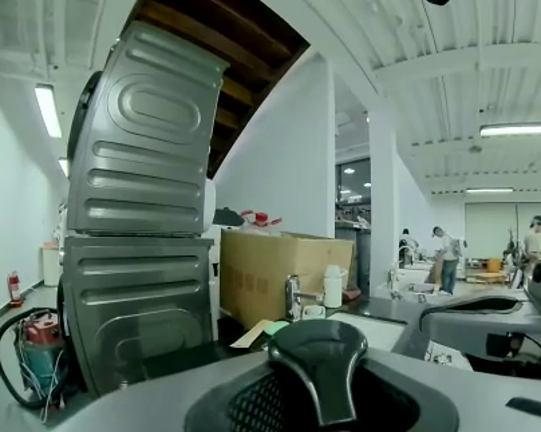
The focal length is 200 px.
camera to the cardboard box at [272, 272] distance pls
83.2 centimetres

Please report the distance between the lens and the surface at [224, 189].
239.4 centimetres

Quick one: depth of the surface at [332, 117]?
148.7 centimetres

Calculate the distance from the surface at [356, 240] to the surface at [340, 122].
292.4 centimetres

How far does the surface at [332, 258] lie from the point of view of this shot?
95.1 centimetres

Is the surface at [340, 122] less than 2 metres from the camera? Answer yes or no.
No

